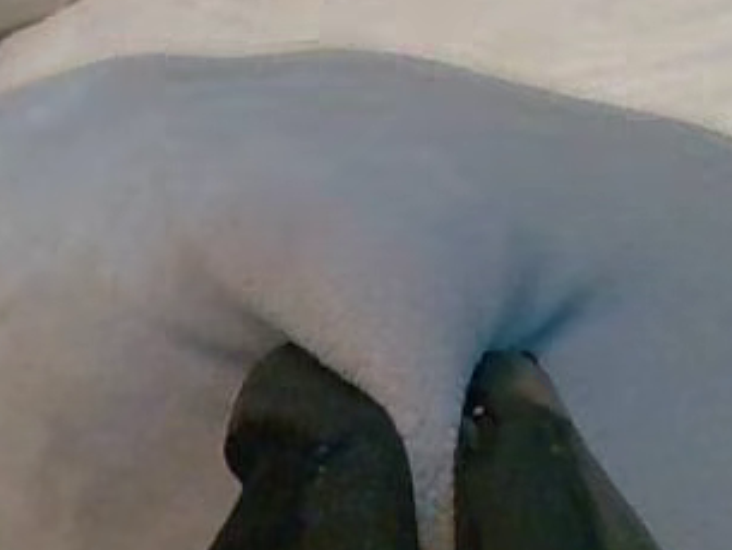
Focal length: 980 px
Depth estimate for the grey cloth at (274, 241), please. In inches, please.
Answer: 3.7 inches
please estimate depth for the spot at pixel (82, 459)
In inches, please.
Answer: 5.2 inches
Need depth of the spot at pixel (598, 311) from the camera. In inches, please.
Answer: 4.5 inches
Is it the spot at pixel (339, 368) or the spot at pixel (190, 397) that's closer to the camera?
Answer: The spot at pixel (339, 368)
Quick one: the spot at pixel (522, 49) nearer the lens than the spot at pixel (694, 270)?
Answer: No
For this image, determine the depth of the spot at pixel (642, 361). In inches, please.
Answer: 4.4 inches
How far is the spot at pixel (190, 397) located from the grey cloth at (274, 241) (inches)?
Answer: 1.1 inches
